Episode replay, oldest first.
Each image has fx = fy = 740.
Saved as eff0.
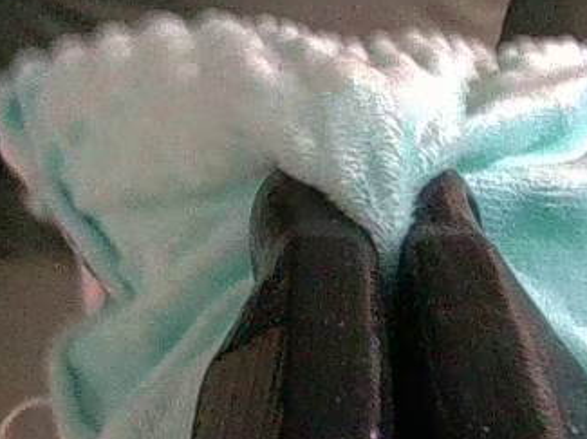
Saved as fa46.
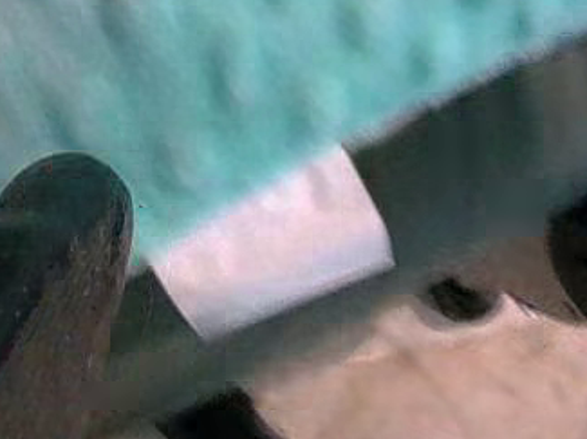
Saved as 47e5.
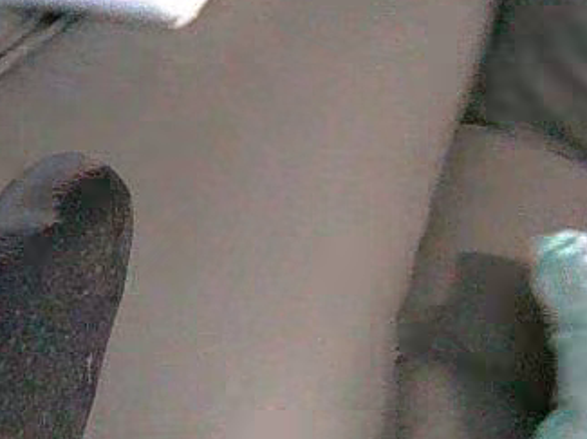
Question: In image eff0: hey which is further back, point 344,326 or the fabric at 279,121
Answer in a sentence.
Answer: From the camera's viewpoint, the farther of point 344,326 and the fabric at 279,121 is the fabric at 279,121.

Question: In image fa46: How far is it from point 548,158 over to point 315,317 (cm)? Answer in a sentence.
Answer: The real-world distance between point 548,158 and point 315,317 is approximately 8.2 cm.

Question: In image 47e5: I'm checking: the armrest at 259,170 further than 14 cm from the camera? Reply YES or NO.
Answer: YES

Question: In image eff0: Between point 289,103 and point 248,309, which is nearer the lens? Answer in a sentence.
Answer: Between point 248,309 and point 289,103, the one closer to the camera is point 248,309.

